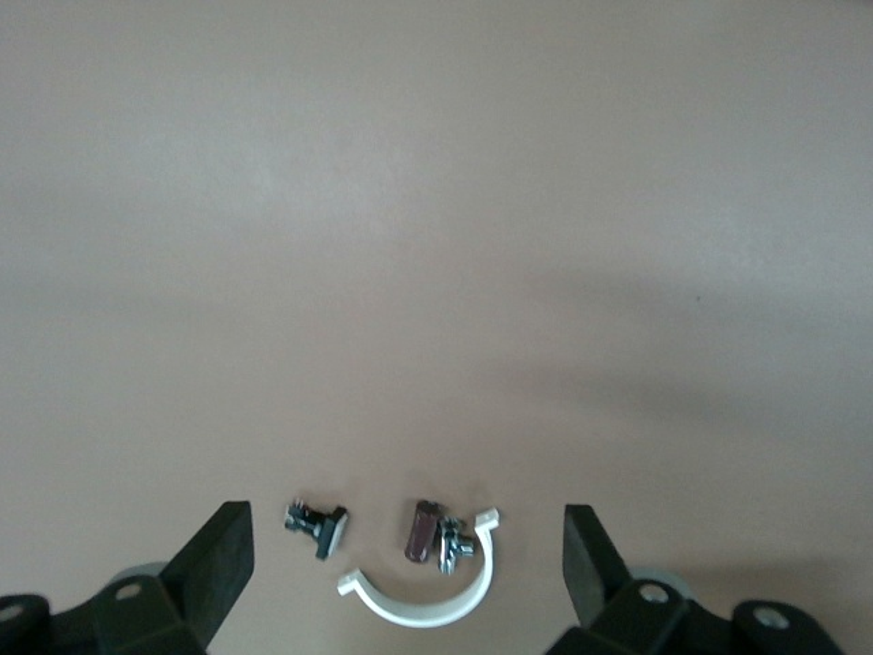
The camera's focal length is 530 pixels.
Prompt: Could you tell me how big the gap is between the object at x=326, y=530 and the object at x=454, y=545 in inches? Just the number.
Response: 4.1

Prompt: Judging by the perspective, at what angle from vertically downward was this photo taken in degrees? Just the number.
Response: 11

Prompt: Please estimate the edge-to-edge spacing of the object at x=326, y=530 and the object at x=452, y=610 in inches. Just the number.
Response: 1.4

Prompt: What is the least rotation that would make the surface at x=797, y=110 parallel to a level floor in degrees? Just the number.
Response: 0

